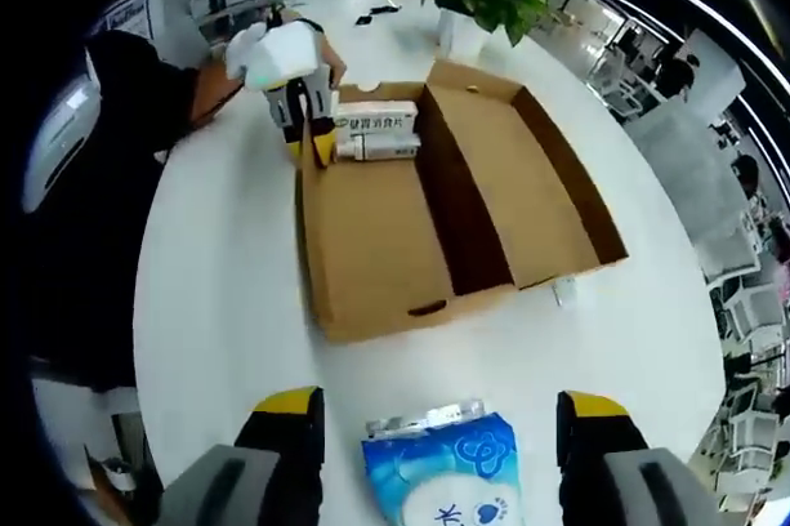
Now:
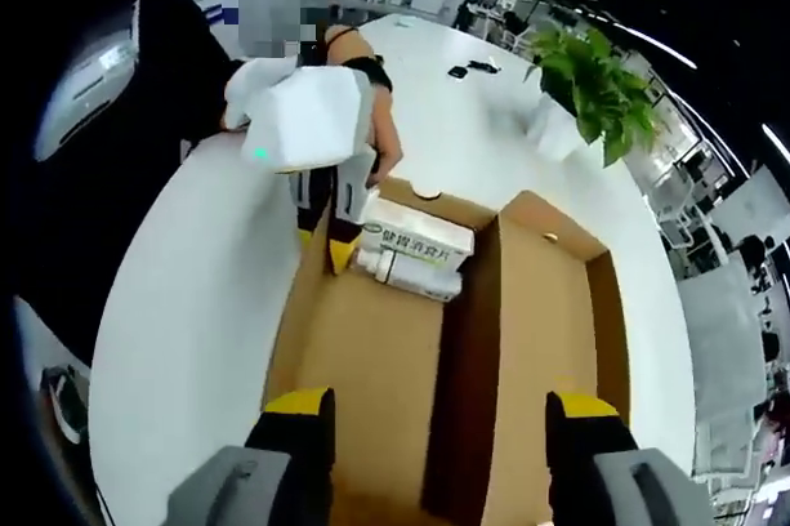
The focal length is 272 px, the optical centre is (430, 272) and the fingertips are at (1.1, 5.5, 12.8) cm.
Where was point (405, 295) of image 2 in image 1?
[382, 163]
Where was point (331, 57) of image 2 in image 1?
[285, 19]
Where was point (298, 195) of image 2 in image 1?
[281, 118]
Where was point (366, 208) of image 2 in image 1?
[333, 106]
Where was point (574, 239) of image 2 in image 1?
[491, 86]
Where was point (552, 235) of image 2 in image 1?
[472, 86]
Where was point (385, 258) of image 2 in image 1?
[357, 141]
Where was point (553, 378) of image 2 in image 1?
[524, 183]
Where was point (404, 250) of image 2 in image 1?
[368, 131]
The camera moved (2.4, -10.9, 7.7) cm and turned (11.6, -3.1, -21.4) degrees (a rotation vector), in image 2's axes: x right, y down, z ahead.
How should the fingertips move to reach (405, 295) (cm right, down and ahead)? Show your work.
In image 1: (382, 163)
Lens distortion: too large to triangulate
Depth ≈ 28.7 cm
Right of the camera = (x − centre x) × depth / focal length = (405 − 430) × 28.7 / 272 = -2.6 cm
Down from the camera = (y − centre y) × depth / focal length = (295 − 272) × 28.7 / 272 = 2.4 cm
Offset = (right, down, depth) − fingertips = (-2.6, 2.4, 28.7) − (1.1, 5.5, 12.8) = (-3.7, -3.1, 15.9) cm
Would closing now pinch that exact spot? no
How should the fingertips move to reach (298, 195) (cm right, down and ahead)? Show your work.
In image 1: (281, 118)
Lens distortion: too large to triangulate
Depth ≈ 21.4 cm
Right of the camera ≈ -11.8 cm
Down from the camera ≈ -6.9 cm
Offset = (right, down, depth) − fingertips = (-11.8, -6.9, 21.4) − (1.1, 5.5, 12.8) = (-12.9, -12.4, 8.6) cm
Would closing now pinch that exact spot? no
